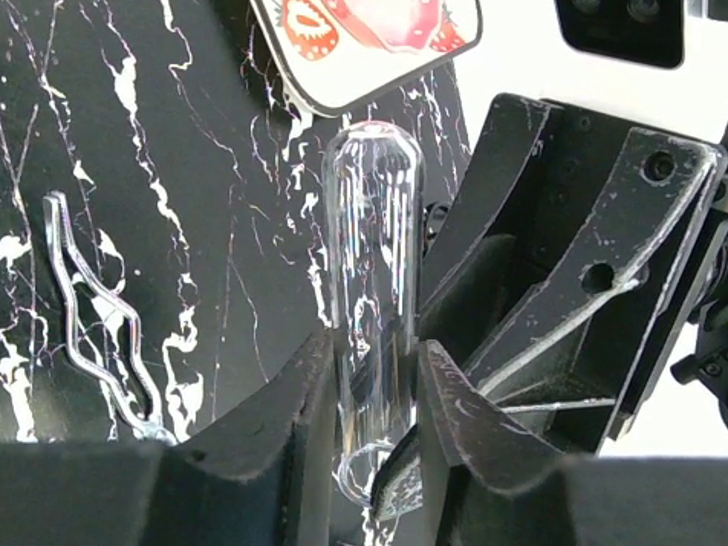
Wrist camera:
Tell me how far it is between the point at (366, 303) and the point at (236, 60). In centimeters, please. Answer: Estimated: 27.0 centimeters.
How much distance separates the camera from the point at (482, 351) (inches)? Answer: Close to 6.0 inches.
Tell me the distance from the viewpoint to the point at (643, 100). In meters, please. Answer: Somewhere near 0.174 meters.
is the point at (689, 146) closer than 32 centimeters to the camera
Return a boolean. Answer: true
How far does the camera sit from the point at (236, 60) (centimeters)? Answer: Around 35.4 centimeters.
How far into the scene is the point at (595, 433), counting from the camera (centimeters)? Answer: 17.7 centimeters from the camera.
